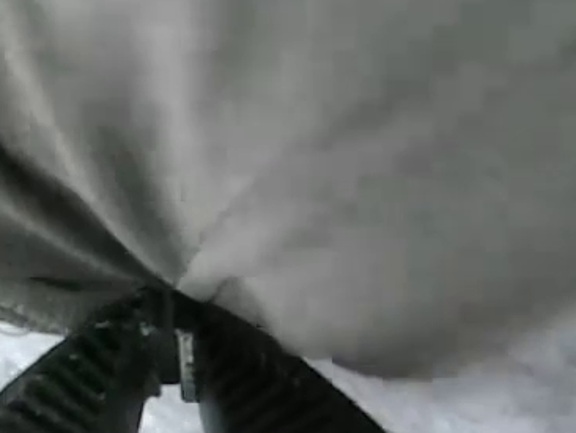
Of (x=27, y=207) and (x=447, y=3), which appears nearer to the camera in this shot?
(x=447, y=3)

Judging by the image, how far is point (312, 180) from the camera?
3.82 inches

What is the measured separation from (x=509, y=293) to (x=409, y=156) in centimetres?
2.5

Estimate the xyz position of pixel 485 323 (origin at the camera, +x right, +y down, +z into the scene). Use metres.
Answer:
(0.028, 0.015, 0.105)

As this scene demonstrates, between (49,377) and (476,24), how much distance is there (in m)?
0.073

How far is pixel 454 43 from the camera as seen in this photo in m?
0.082

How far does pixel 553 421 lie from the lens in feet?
0.385

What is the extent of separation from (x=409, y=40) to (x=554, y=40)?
0.015 meters

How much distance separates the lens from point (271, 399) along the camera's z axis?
4.04 inches

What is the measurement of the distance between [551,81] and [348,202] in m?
0.029

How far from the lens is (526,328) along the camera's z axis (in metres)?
0.105

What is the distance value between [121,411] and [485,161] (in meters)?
0.060

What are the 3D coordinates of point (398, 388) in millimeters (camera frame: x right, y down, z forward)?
(18, 27, 117)

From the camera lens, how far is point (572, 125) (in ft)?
0.279

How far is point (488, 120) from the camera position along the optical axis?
0.087m

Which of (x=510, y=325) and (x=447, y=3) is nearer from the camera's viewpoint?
(x=447, y=3)

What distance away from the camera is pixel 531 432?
0.120m

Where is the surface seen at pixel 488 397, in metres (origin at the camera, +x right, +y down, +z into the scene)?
(0.031, 0.028, 0.115)

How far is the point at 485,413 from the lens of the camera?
0.388 ft

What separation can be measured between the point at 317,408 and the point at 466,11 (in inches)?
2.18
